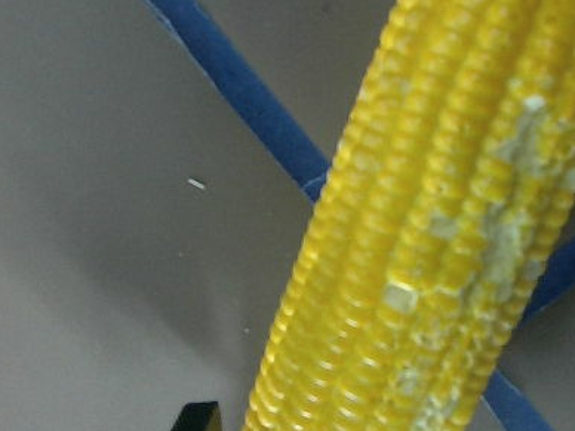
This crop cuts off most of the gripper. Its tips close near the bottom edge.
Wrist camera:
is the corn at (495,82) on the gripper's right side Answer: Yep.
